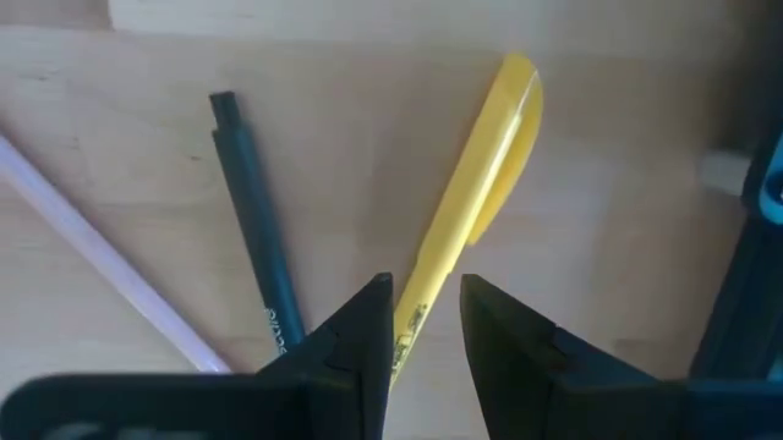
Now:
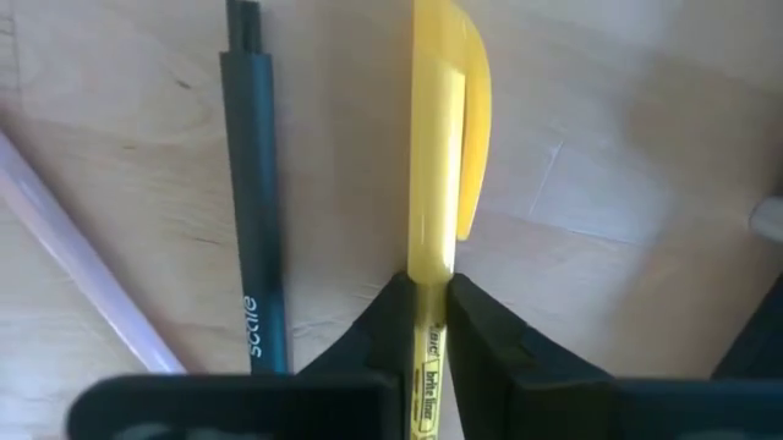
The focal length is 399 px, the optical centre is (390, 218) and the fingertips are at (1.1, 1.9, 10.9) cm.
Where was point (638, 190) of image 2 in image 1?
[582, 167]
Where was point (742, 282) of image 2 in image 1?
[709, 233]
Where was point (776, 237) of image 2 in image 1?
[727, 187]
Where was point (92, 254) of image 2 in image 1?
[138, 278]
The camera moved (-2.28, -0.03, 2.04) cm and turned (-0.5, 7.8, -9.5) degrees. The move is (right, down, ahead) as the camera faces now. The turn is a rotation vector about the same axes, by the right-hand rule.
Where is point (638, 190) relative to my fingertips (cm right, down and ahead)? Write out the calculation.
Match in image 1: (582, 167)
Lens distortion: small
With the camera's turn undone = (582, 167) rotated by (0.5, -7.8, 9.5) degrees = (525, 193)
Shift in x = 525 - 638 = -113 px
Pixels from centre = 525 - 390 = 135 px
Depth = (focal length · move right - pixels from centre · move ahead) / shift = (399 · (-2.28) - 135 · 2.04) / (-113) = (-909.72 - 275.4) / (-113) = -1185.12 / (-113) = 10.5 cm
Right of the camera = (x - centre x) · depth / focal length = (638 - 390) · 10.5 / 399 = 6.5 cm
Down from the camera = (y - centre y) · depth / focal length = (190 - 218) · 10.5 / 399 = -0.7 cm
From the fingertips = (right, down, depth) - fingertips = (6.5, -0.7, 10.5) - (1.1, 1.9, 10.9) = (5.4, -2.6, -0.4) cm
Between the fingers? no
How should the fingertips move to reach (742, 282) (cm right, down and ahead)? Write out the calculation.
Match in image 1: (709, 233)
Lens distortion: small
With the camera's turn undone = (709, 233) rotated by (0.5, -7.8, 9.5) degrees = (623, 272)
Shift in x = 623 - 742 = -119 px
Pixels from centre = 623 - 390 = 233 px
Depth = (focal length · move right - pixels from centre · move ahead) / shift = (399 · (-2.28) - 233 · 2.04) / (-119) = (-909.72 - 475.32) / (-119) = -1385.04 / (-119) = 11.6 cm
Right of the camera ≈ 10.4 cm
Down from the camera ≈ 1.9 cm
From the fingertips = (right, down, depth) - fingertips = (10.4, 1.9, 11.6) - (1.1, 1.9, 10.9) = (9.3, 0.0, 0.7) cm
Between the fingers? no
